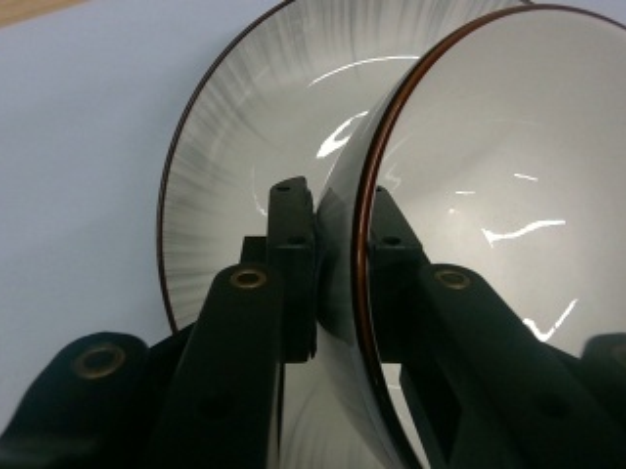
nearest pick (the bowl at (546, 196), point (26, 122)) = The bowl at (546, 196).
point (186, 124) depth estimate = 12.3 centimetres.
distance camera to point (233, 157) = 14.0 centimetres.
point (51, 200) z distance from camera = 14.2 centimetres.
farther item, point (69, 227) vs point (495, 141) = Point (69, 227).
depth reading for point (223, 217) = 13.8 centimetres.
